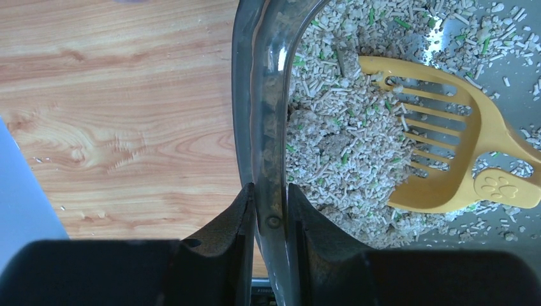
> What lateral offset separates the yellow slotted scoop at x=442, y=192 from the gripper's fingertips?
Right by 4.9 in
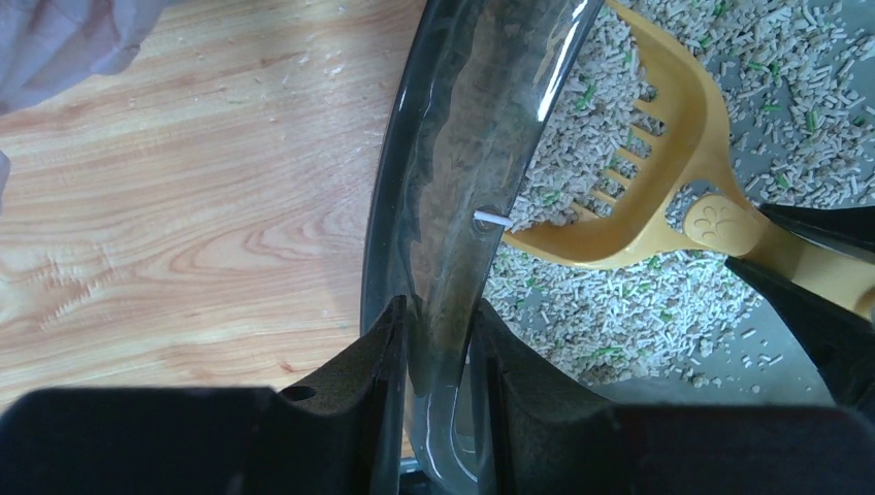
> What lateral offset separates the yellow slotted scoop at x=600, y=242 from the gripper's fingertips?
Right by 2.9 in
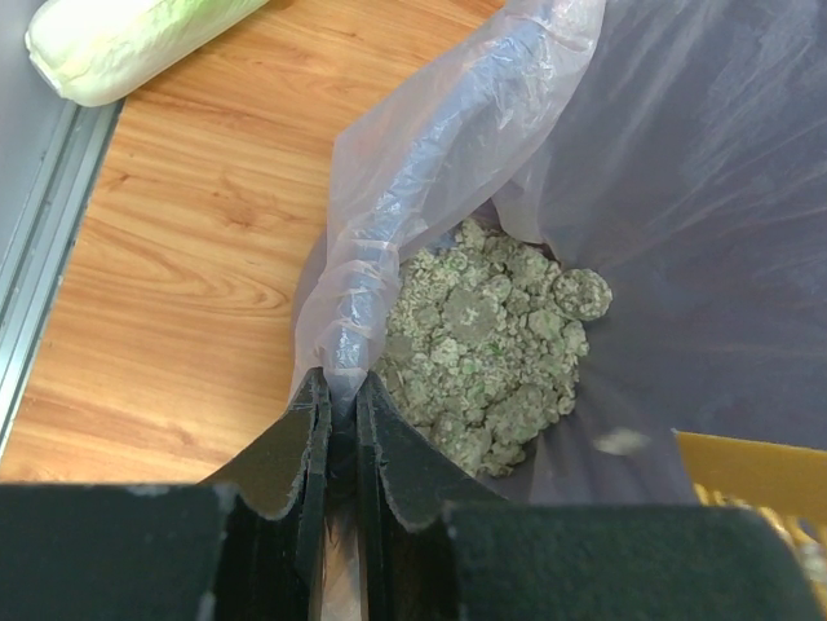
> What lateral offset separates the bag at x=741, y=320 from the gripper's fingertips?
Right by 7.6 in
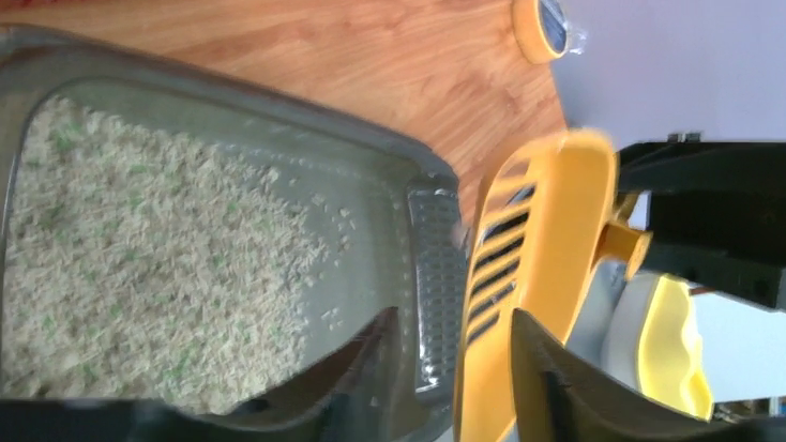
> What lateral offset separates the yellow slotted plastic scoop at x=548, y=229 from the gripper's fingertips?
Right by 1.6 in
